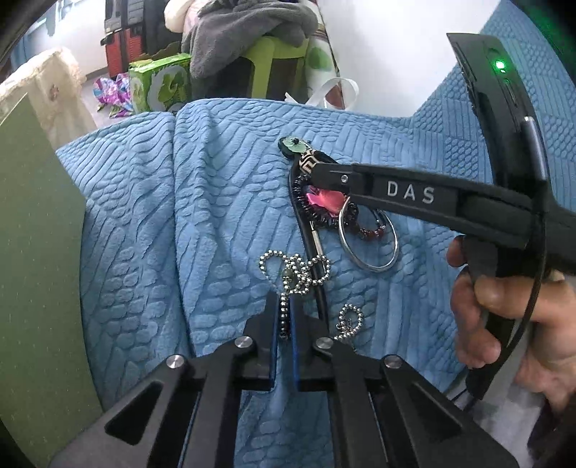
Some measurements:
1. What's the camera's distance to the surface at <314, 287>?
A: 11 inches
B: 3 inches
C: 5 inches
C
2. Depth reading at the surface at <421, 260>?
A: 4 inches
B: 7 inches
B
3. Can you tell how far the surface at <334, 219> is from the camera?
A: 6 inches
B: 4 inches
A
